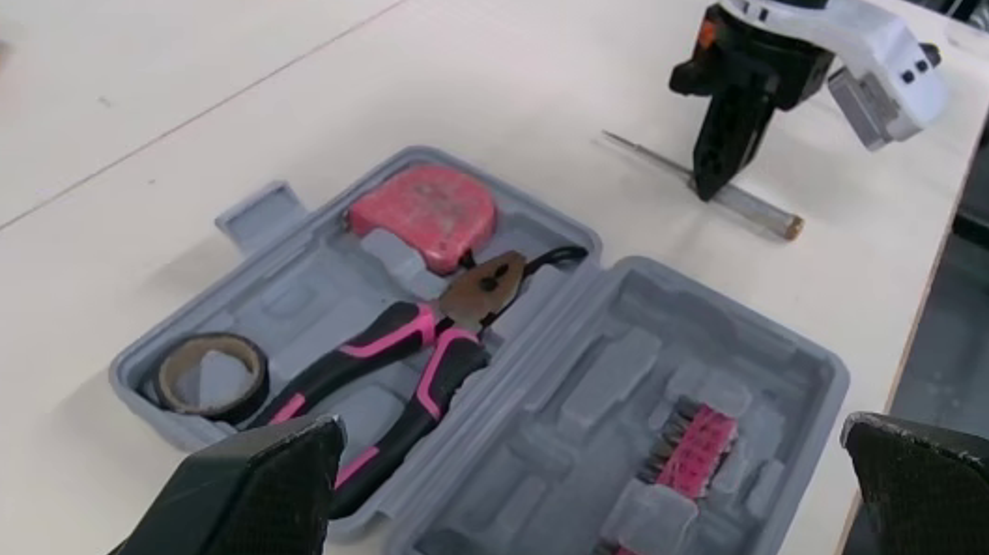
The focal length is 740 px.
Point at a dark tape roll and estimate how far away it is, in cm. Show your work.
Pixel: (182, 355)
Edge pixels: (150, 378), (268, 378)
Apparent size = 268 − 150 = 118 px
Real size ≈ 4.5 cm
Depth = focal length × real size / apparent size = 740 × 4.5 / 118 = 28.2 cm
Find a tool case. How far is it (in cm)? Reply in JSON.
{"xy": [505, 496], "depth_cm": 27.9}
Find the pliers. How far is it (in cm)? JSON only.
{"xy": [447, 322], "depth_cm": 32.3}
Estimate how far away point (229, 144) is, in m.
0.396
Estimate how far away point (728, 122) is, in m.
0.389
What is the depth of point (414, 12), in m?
0.513
